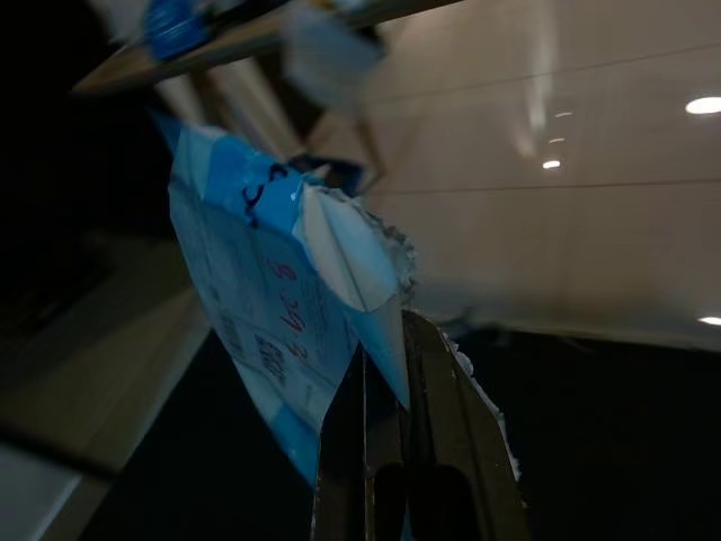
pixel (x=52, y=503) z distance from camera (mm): 991
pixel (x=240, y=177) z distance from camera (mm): 113
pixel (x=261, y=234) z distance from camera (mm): 113
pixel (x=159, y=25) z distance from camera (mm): 576
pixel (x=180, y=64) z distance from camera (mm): 618
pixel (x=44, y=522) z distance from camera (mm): 982
